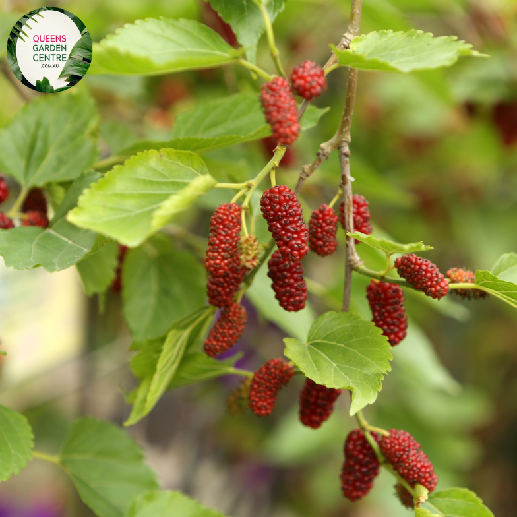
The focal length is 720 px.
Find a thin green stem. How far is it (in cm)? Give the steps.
Location: (253, 68)
Endpoints: (237, 59), (272, 78)
Span in pixels = sqrt((272 - 237)**2 + (78 - 59)**2) = 40 px
True span ~ 1.4 cm
Distance from the camera = focal length * true span / span in pixels = 720 * 1.4 / 40 = 25.2 cm
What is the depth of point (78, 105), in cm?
31.9
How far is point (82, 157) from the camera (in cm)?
30.7
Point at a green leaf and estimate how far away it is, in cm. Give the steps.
Location: (161, 48)
Endpoints: (93, 52), (243, 49)
Span in pixels = sqrt((243 - 93)**2 + (52 - 49)**2) = 150 px
True span ~ 5.0 cm
Distance from the camera = focal length * true span / span in pixels = 720 * 5.0 / 150 = 24.0 cm
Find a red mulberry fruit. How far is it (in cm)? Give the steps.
Location: (285, 221)
Endpoints: (273, 186), (299, 260)
Span in pixels = sqrt((299 - 273)**2 + (260 - 186)**2) = 78 px
True span ~ 2.6 cm
Distance from the camera = focal length * true span / span in pixels = 720 * 2.6 / 78 = 24.0 cm
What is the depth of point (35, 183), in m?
0.311
